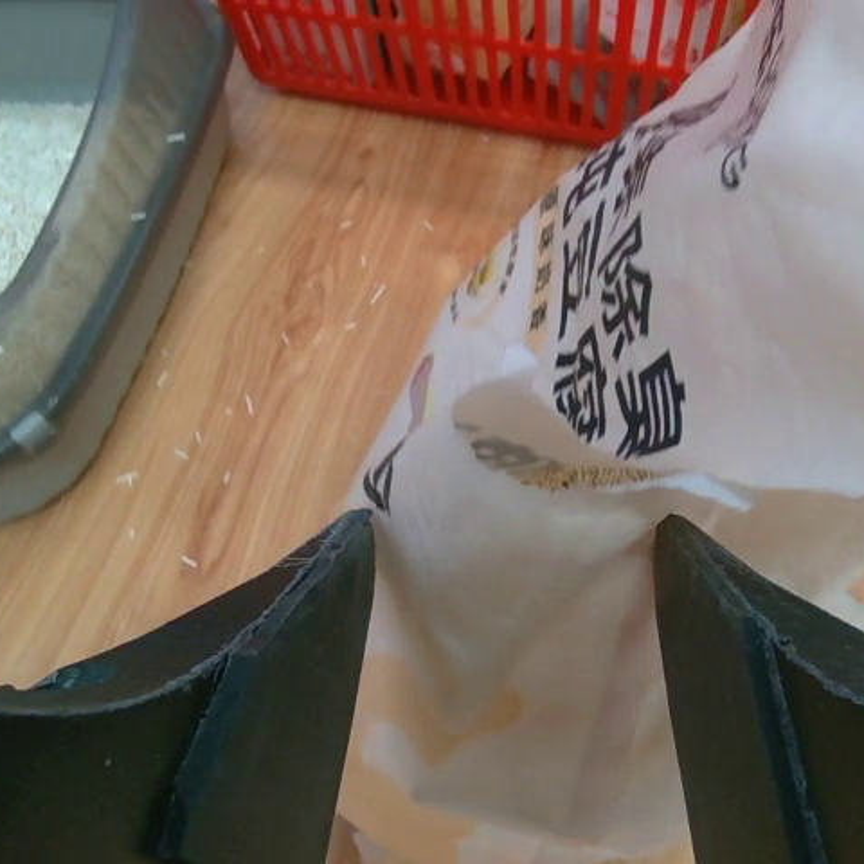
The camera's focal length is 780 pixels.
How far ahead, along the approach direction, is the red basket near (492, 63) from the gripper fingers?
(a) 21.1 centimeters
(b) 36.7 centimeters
(b) 36.7 centimeters
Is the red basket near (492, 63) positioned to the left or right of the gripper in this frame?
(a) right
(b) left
(b) left
